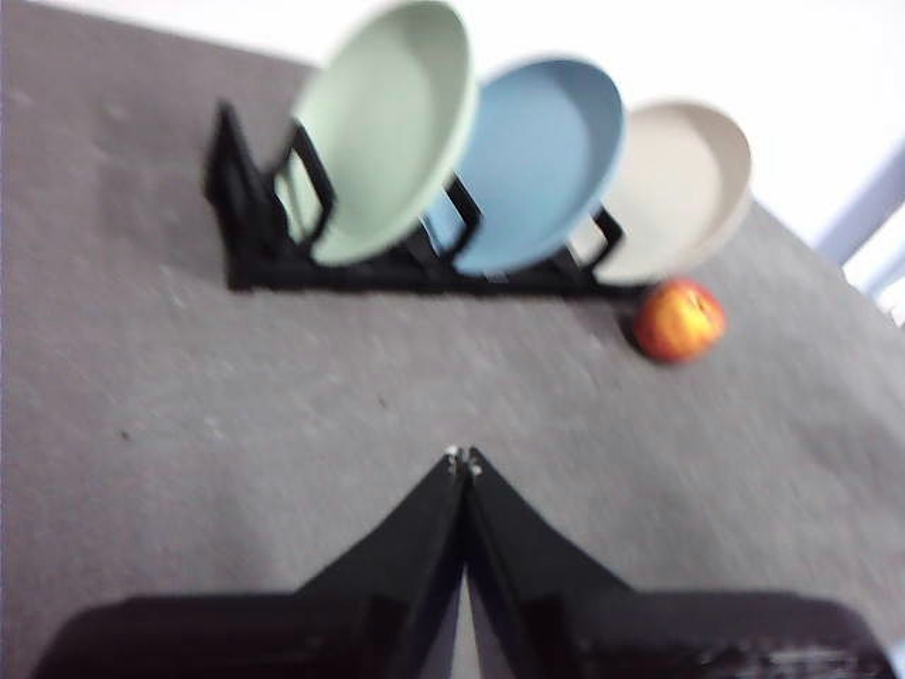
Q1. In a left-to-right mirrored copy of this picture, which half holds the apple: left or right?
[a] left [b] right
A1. [a]

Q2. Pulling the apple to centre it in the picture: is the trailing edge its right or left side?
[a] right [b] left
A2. [a]

